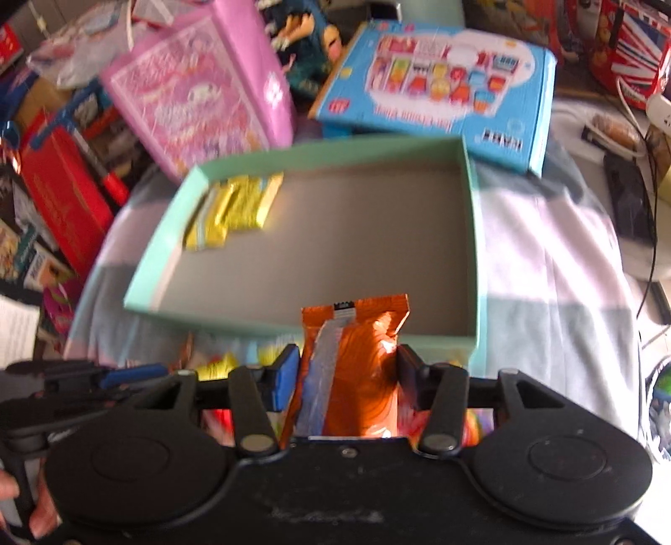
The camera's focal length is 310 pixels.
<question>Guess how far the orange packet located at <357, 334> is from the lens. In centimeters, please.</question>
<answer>13.1 centimeters</answer>
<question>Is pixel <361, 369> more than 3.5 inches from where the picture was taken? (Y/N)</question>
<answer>Y</answer>
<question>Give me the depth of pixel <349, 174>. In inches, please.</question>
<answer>15.2 inches</answer>
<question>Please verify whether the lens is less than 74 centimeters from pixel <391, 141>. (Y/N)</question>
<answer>Y</answer>
